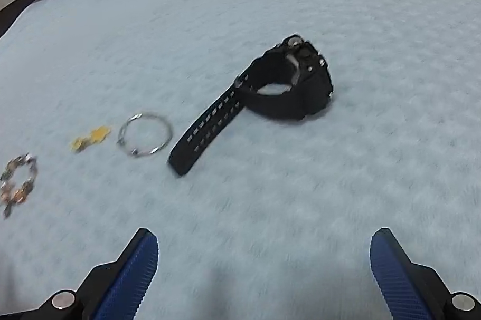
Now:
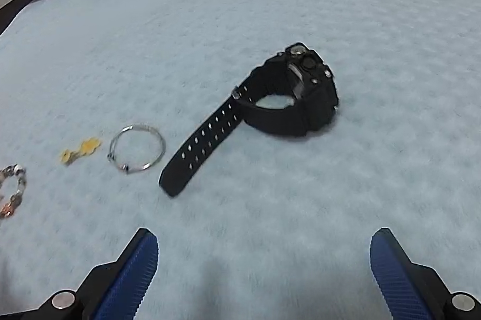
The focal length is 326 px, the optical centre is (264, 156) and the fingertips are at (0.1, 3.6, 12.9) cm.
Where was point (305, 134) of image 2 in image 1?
[302, 118]
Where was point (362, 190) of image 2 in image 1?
[355, 167]
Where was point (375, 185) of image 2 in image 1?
[366, 163]
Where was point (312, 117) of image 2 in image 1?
[308, 102]
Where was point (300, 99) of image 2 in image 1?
[296, 85]
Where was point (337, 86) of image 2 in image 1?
[331, 74]
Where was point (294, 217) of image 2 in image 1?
[293, 192]
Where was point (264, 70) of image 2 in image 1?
[263, 61]
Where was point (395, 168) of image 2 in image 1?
[386, 148]
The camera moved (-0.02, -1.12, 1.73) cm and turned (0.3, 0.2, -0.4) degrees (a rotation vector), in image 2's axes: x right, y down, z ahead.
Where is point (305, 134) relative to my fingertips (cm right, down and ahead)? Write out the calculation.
Same point in image 1: (302, 118)
Lens distortion: small
Without the rotation = (302, 118) rotated by (-0.3, -0.2, 0.4) degrees = (301, 120)
Parallax in y = 120 - 134 = -14 px
Pixels from centre = 120 - 156 = -36 px
Depth = (focal length × move down - pixels from centre × move ahead) / parallax = (326 × (-1.12) - (-36) × 1.73) / (-14) = (-365.12 - (-62.28)) / (-14) = -302.84 / (-14) = 21.6 cm
Right of the camera = (x - centre x) × depth / focal length = (305 - 264) × 21.6 / 326 = 2.7 cm
Down from the camera = (y - centre y) × depth / focal length = (134 - 156) × 21.6 / 326 = -1.5 cm
From the fingertips = (right, down, depth) - fingertips = (2.7, -1.5, 21.6) - (0.1, 3.6, 12.9) = (2.6, -5.1, 8.7) cm
Would closing now pinch that exact spot? no
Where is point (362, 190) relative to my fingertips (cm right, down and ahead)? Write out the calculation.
Same point in image 1: (355, 167)
Lens distortion: small
Without the rotation = (355, 167) rotated by (-0.3, -0.2, 0.4) degrees = (354, 169)
Parallax in y = 169 - 190 = -21 px
Pixels from centre = 169 - 156 = 13 px
Depth = (focal length × move down - pixels from centre × move ahead) / parallax = (326 × (-1.12) - 13 × 1.73) / (-21) = (-365.12 - 22.49) / (-21) = -387.61 / (-21) = 18.5 cm
Right of the camera ≈ 5.8 cm
Down from the camera ≈ 2.0 cm
From the fingertips = (right, down, depth) - fingertips = (5.8, 2.0, 18.5) - (0.1, 3.6, 12.9) = (5.7, -1.6, 5.6) cm
Would closing now pinch that exact spot? no
